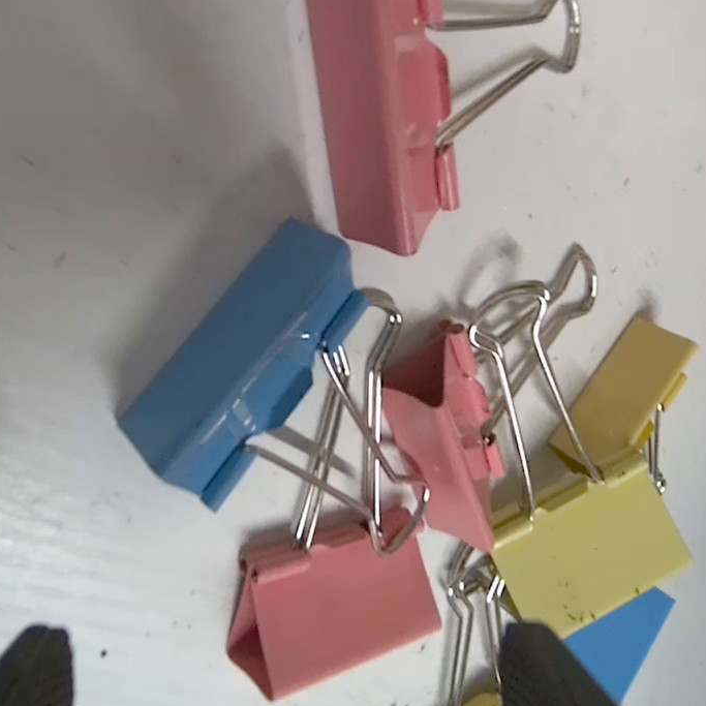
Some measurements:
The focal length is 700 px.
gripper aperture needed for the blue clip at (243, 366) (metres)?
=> A gripper closing on the blue clip at (243, 366) needs an opening of about 0.025 metres.
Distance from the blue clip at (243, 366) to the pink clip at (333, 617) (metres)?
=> The vector from the pink clip at (333, 617) to the blue clip at (243, 366) has a length of 0.071 metres.
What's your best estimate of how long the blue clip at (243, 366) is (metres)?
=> Physically, the blue clip at (243, 366) is about 0.052 metres in length.
